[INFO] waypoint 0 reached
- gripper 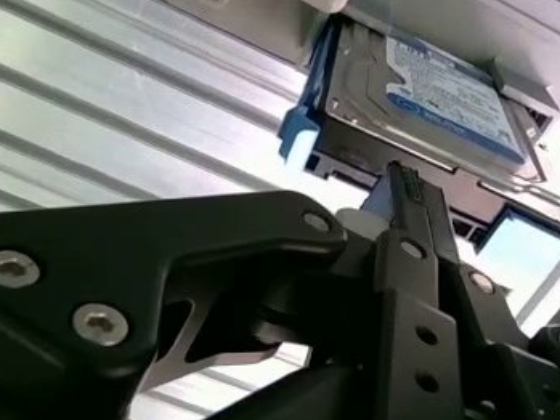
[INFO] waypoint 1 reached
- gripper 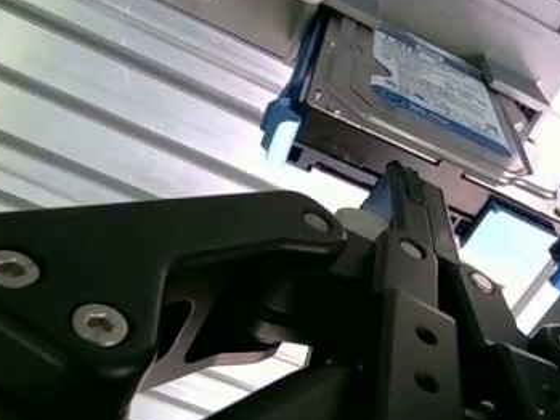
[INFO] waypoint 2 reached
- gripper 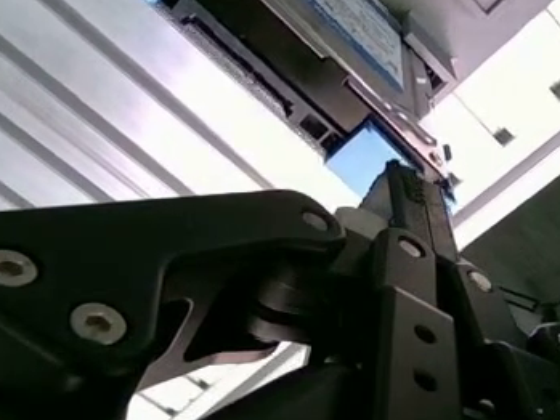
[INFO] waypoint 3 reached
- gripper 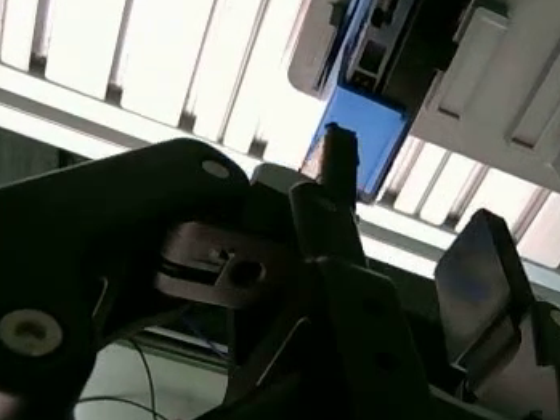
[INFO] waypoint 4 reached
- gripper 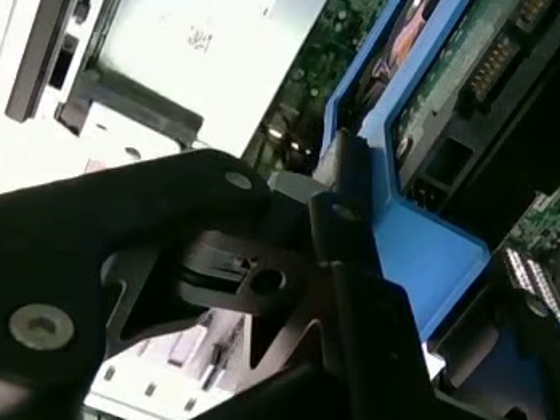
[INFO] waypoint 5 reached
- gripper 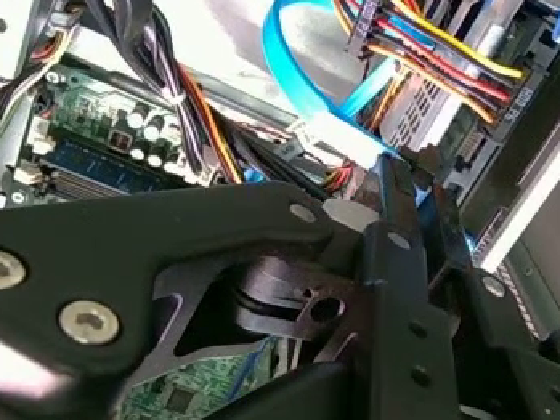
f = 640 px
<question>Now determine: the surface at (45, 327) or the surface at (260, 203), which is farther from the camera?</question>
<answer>the surface at (260, 203)</answer>
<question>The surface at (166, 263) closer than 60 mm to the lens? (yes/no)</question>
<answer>no</answer>
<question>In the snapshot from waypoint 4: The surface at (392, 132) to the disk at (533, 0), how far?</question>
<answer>~48 mm</answer>
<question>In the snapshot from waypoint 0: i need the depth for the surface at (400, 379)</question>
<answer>~79 mm</answer>
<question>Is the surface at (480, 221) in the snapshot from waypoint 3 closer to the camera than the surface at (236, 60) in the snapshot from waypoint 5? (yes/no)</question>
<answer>yes</answer>
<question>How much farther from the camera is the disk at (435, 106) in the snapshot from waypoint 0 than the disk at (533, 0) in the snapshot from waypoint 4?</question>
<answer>124 mm</answer>
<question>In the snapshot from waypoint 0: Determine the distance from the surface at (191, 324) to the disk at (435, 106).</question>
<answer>~166 mm</answer>
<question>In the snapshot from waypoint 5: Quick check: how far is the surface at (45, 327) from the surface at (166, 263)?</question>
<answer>~21 mm</answer>
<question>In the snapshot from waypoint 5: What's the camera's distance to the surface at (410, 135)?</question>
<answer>~225 mm</answer>
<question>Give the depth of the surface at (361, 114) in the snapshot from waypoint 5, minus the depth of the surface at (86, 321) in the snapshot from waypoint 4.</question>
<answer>210 mm</answer>
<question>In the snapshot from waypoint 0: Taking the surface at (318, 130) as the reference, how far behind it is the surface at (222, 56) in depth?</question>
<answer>~162 mm</answer>
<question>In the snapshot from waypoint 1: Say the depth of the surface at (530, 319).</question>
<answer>~404 mm</answer>
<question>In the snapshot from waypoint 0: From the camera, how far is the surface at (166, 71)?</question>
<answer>~360 mm</answer>
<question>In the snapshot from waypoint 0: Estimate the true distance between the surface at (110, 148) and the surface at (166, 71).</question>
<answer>~61 mm</answer>
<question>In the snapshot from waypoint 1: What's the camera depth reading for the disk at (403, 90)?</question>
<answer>~238 mm</answer>
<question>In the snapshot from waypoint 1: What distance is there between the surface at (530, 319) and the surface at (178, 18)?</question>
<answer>~284 mm</answer>
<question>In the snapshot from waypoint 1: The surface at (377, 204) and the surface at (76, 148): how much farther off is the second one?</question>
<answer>~241 mm</answer>
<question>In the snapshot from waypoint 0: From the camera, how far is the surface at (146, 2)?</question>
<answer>~343 mm</answer>
